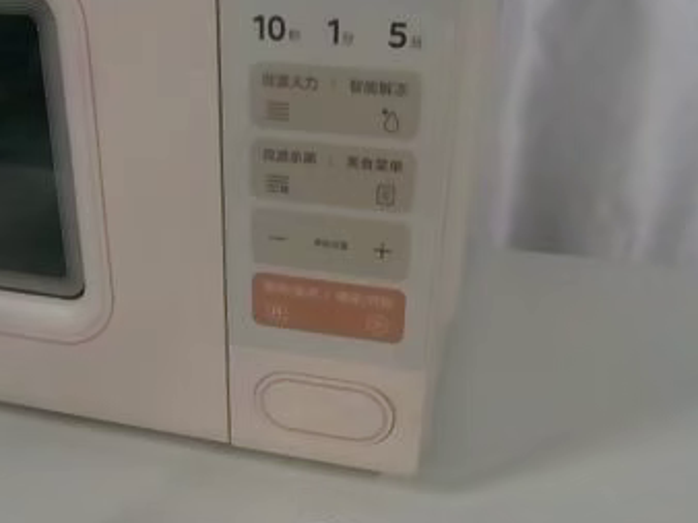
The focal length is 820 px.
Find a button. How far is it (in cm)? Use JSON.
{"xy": [314, 406], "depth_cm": 33.3}
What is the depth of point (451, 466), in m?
0.365
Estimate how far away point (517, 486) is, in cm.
35.5
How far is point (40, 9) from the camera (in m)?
0.291
